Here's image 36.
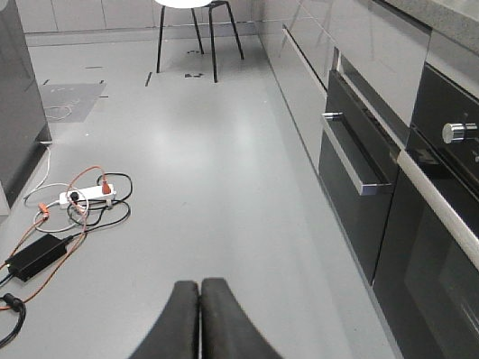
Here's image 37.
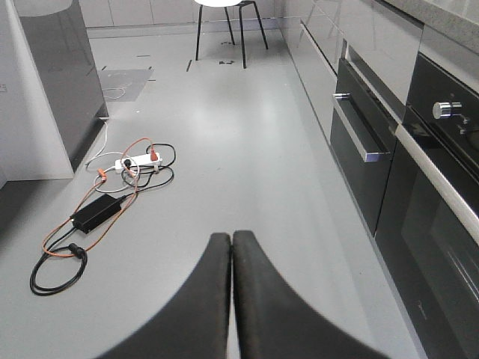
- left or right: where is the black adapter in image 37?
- left
